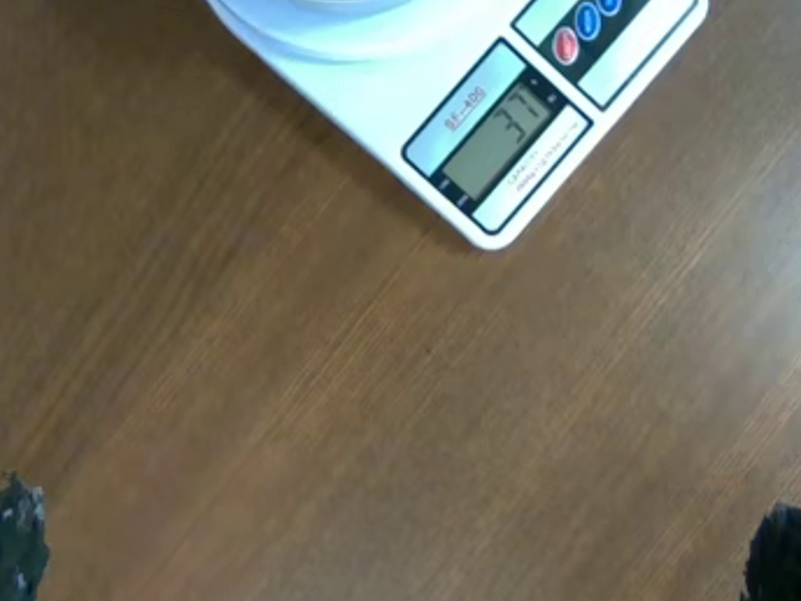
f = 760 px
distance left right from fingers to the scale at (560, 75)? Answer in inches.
2.6 in right or so.

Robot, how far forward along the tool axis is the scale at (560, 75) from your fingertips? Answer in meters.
0.264 m forward.

